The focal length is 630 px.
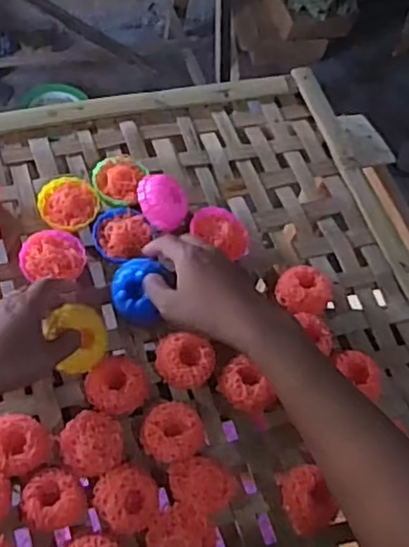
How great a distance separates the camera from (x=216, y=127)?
2.462ft

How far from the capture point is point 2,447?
51.0 cm

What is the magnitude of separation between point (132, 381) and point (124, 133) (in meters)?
0.31

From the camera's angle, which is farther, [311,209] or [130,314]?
[311,209]

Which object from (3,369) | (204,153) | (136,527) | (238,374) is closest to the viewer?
(3,369)

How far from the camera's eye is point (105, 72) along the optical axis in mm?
2189

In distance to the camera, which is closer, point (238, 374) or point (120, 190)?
point (238, 374)

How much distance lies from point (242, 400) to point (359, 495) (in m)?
0.14

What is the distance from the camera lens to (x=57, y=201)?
62.2cm

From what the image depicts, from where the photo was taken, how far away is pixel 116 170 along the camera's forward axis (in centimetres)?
65.0

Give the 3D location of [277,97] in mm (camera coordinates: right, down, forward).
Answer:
(87, -215, 787)

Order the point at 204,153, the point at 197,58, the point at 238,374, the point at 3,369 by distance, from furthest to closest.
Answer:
the point at 197,58 > the point at 204,153 > the point at 238,374 > the point at 3,369

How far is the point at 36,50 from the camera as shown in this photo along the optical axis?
2.15 m

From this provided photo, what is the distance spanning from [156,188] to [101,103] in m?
0.16

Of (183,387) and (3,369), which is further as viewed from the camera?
(183,387)

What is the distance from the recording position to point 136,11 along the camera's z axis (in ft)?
7.45

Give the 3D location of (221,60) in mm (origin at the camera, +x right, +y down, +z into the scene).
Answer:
(44, -611, 1841)

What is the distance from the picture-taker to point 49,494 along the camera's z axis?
502 millimetres

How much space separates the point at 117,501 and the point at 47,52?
1.97 metres

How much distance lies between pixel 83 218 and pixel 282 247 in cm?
21.4

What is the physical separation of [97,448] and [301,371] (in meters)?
0.18

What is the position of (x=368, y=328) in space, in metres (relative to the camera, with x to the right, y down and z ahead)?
(0.162, 0.054, 0.649)

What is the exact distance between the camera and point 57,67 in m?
2.16
